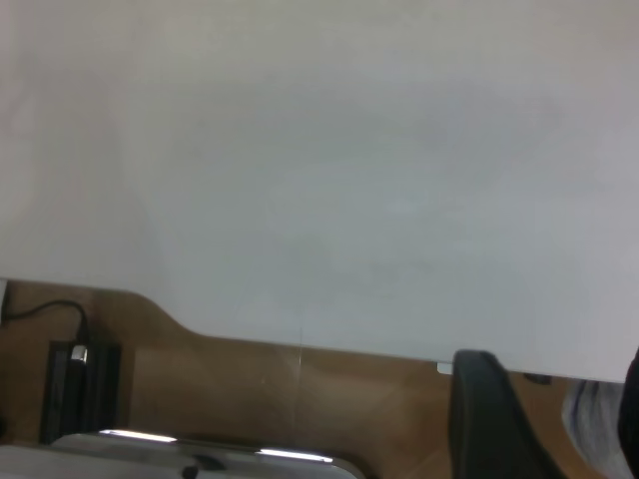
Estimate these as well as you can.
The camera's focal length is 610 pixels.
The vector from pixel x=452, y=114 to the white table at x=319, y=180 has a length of 0.106 m.
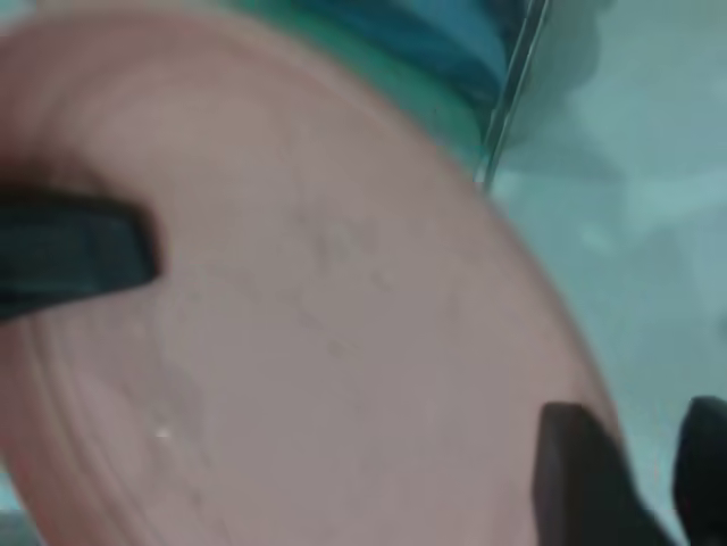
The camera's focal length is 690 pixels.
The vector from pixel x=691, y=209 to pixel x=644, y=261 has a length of 0.028 m.
